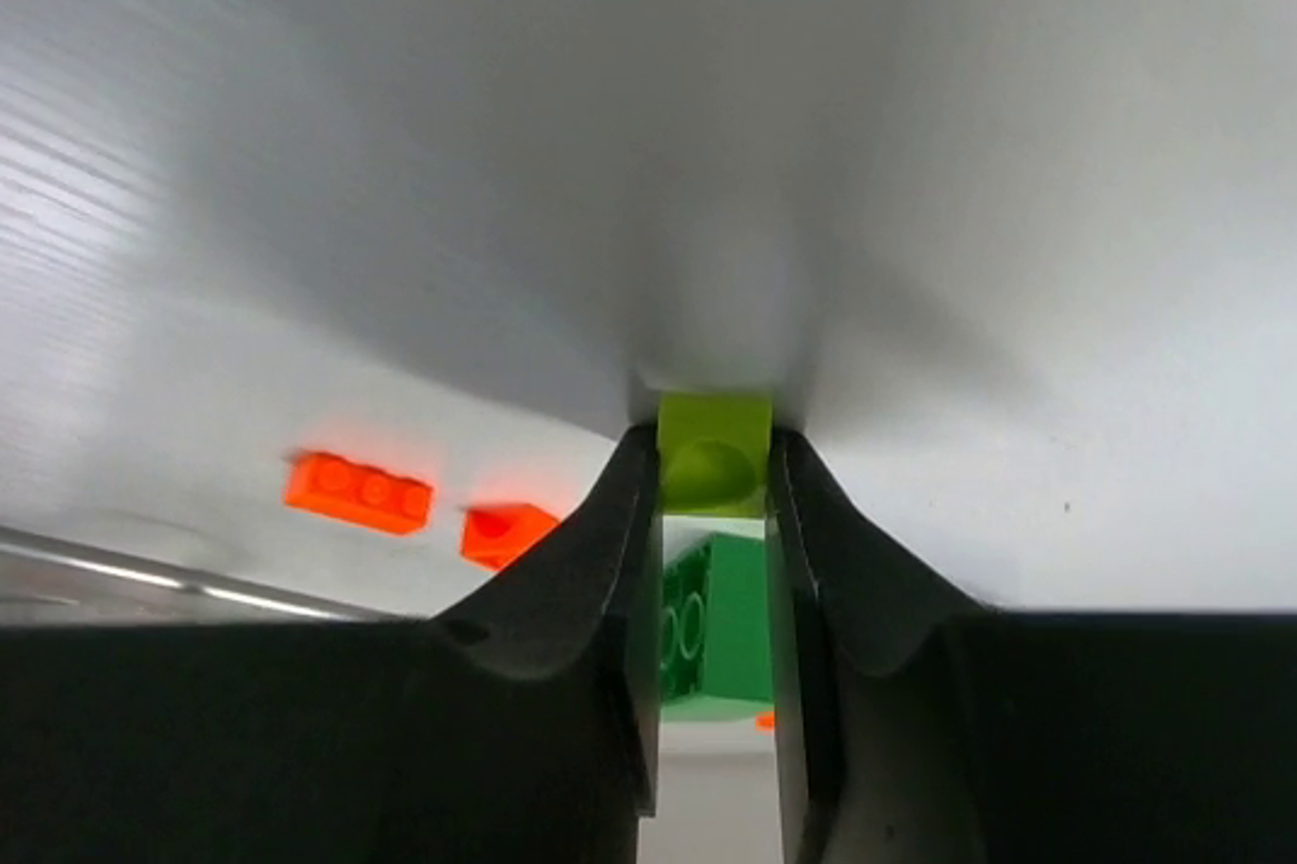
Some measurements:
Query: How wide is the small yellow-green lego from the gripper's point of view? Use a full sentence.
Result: For the small yellow-green lego, the width is 1.5 cm.
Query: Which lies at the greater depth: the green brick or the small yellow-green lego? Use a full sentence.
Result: Between the green brick and the small yellow-green lego, the greater distance from the camera belongs to the green brick.
